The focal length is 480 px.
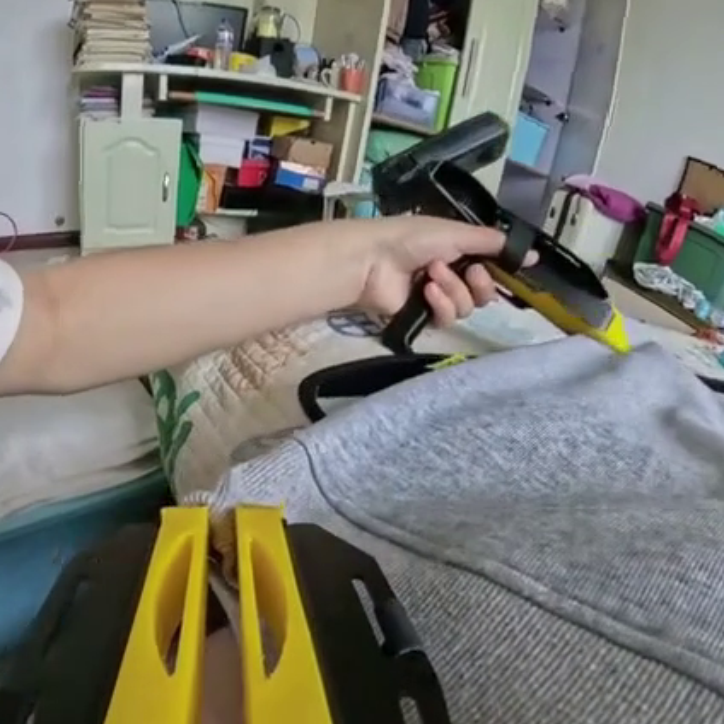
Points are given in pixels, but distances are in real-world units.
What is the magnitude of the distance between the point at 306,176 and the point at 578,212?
60.12 inches

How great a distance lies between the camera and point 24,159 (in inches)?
98.09

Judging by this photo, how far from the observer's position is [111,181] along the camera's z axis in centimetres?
222.1

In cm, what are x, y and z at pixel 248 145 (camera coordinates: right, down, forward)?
(-60.3, -134.1, 283.7)

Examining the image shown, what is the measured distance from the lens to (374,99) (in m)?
2.747

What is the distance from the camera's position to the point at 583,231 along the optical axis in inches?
106.64

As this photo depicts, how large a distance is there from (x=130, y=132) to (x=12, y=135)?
3.294ft

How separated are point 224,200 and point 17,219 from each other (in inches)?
53.37

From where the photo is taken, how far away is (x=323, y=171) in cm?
277.2

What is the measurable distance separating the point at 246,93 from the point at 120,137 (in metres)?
0.744

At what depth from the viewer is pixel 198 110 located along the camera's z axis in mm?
2525

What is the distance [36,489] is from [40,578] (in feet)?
0.569

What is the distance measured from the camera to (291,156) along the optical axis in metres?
2.740

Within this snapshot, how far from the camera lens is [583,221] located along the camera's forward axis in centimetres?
269.0

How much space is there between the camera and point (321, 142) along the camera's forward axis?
2785 mm

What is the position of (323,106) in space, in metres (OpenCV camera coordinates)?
(-0.136, -1.462, 2.666)

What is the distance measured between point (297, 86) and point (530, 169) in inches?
69.65

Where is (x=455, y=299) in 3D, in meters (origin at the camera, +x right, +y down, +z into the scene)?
(0.069, -0.047, 0.368)
